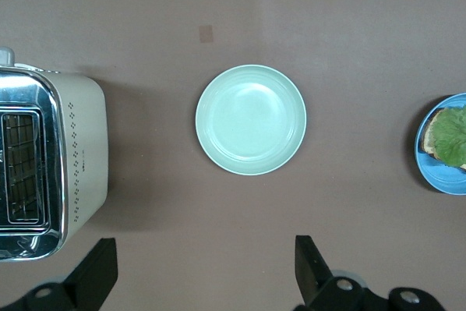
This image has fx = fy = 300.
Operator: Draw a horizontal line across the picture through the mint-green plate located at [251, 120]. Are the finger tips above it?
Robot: no
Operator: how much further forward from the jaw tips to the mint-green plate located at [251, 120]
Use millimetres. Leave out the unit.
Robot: 397
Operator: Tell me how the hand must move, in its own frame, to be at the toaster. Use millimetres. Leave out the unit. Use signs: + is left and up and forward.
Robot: (217, 30, 206)
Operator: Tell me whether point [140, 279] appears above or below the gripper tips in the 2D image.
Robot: below
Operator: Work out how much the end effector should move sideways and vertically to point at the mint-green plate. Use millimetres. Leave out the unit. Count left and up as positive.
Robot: (-54, 45)
